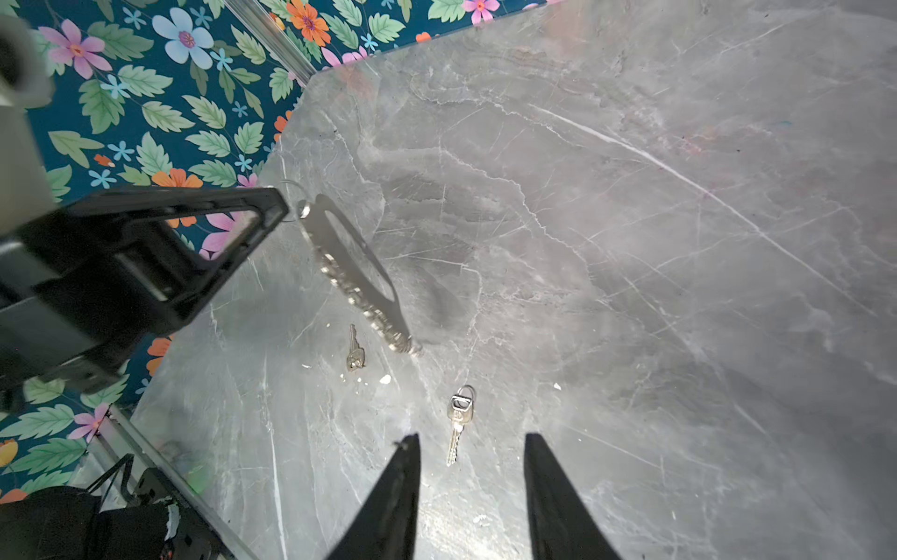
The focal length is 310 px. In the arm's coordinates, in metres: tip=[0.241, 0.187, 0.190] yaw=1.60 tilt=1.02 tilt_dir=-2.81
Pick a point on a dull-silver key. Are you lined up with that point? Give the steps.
Dull-silver key: pixel (459, 403)
Where the gripper would land, going straight down: (573, 447)
Offset right in the image ≈ -0.094 m
Offset up in the image ≈ 0.034 m
Image right, in the arm's axes = (cos(yaw), sin(yaw)) = (cos(1.60), sin(1.60)) = (-0.029, 1.000)
Image up, in the arm's axes = (-sin(yaw), cos(yaw)) = (-1.000, -0.029)
Move = offset right × image right + offset up × image up = -0.094 × (-0.029, 1.000) + 0.034 × (-1.000, -0.029) = (-0.031, -0.095) m
New position = tip + move = (0.241, 0.187) + (-0.031, -0.095) = (0.210, 0.092) m
Distance to move = √((-0.031)² + (-0.095)²) = 0.100 m
Lined up (within 0.02 m)? 0.100 ≥ 0.02, so no
